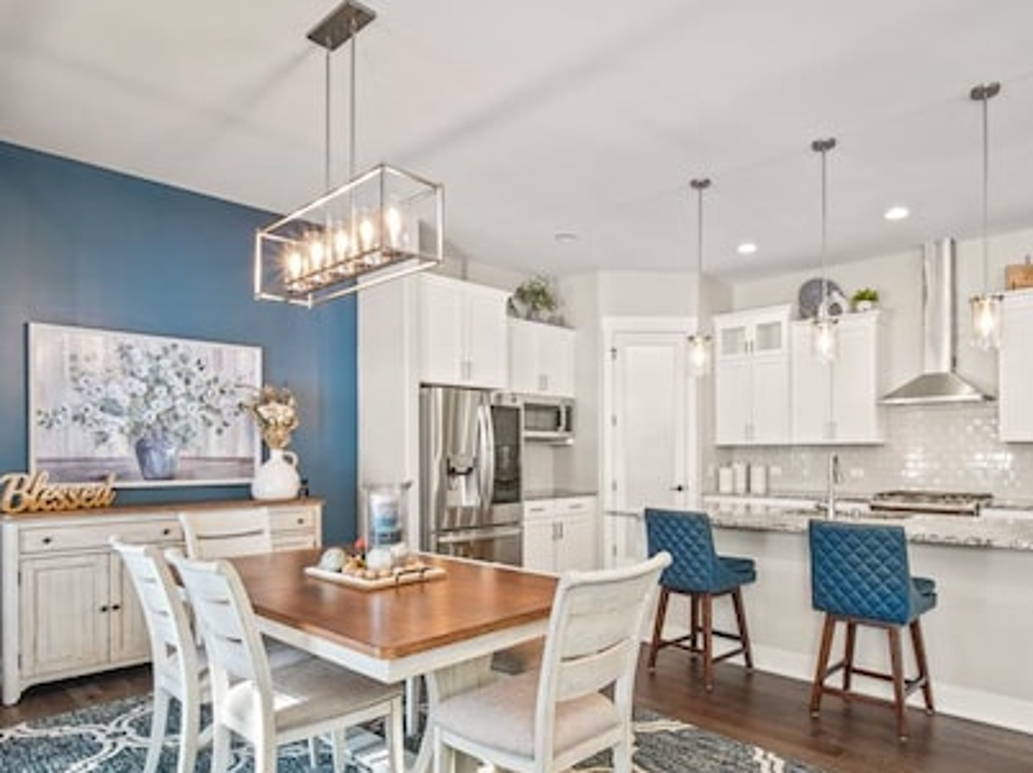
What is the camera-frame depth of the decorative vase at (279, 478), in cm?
441.0
